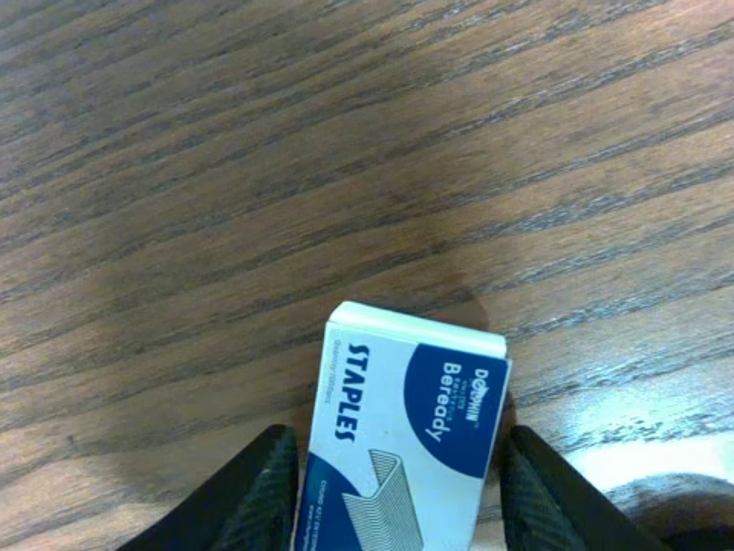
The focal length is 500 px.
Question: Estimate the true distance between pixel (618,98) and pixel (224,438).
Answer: around 3.9 inches

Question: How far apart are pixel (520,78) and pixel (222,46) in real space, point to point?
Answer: around 2.1 inches

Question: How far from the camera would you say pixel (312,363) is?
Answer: around 3.9 inches

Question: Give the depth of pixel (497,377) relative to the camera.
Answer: around 3.1 inches

